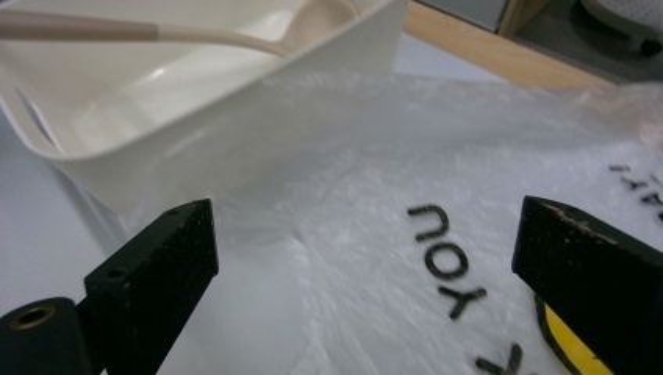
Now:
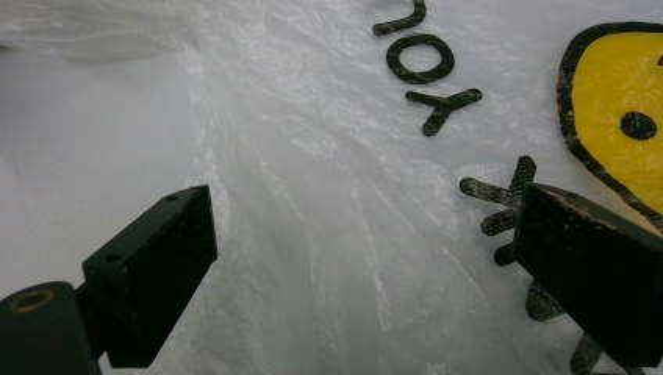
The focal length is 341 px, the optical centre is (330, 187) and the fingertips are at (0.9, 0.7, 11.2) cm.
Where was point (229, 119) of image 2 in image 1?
[328, 304]
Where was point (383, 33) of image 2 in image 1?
[422, 240]
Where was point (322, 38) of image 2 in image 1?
[383, 242]
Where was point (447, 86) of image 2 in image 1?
[464, 284]
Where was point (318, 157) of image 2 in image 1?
[385, 337]
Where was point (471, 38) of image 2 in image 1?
[479, 247]
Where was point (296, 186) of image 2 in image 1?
[375, 358]
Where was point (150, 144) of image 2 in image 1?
[273, 314]
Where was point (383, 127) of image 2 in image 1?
[424, 315]
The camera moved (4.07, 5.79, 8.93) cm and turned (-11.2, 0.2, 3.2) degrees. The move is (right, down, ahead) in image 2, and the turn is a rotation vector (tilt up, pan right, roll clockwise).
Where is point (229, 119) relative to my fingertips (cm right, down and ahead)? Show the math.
In image 1: (328, 304)
Lens distortion: small
Corrected for the turn = (328, 304) rotated by (11.2, -0.2, -3.2) degrees = (331, 233)
Disparity in y = 233 - 119 = 114 px
Pixels from centre = 233 - 187 = 46 px
Depth = (focal length · move down - pixels from centre · move ahead) / disparity = (341 · 5.79 - 46 · 8.93) / 114 = (1974.39 - 410.78) / 114 = 1563.61 / 114 = 13.7 cm
Right of the camera = (x - centre x) · depth / focal length = (229 - 330) · 13.7 / 341 = -4.1 cm
Down from the camera = (y - centre y) · depth / focal length = (119 - 187) · 13.7 / 341 = -2.7 cm
Offset = (right, down, depth) - fingertips = (-4.1, -2.7, 13.7) - (0.9, 0.7, 11.2) = (-5.0, -3.4, 2.5) cm
If I closed now, would that point be between the fingertips? no
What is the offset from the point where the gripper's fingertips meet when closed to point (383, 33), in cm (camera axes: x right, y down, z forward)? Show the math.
In image 1: (422, 240)
Lens distortion: small
Corrected for the turn = (422, 240) rotated by (11.2, -0.2, -3.2) degrees = (421, 168)
Disparity in y = 168 - 33 = 135 px
Pixels from centre = 168 - 187 = -19 px
Depth = (focal length · move down - pixels from centre · move ahead) / disparity = (341 · 5.79 - (-19) · 8.93) / 135 = (1974.39 - (-169.67)) / 135 = 2144.06 / 135 = 15.9 cm
Right of the camera = (x - centre x) · depth / focal length = (383 - 330) · 15.9 / 341 = 2.5 cm
Down from the camera = (y - centre y) · depth / focal length = (33 - 187) · 15.9 / 341 = -7.2 cm
Offset = (right, down, depth) - fingertips = (2.5, -7.2, 15.9) - (0.9, 0.7, 11.2) = (1.6, -7.9, 4.7) cm
If I closed now, would that point be between the fingertips? no
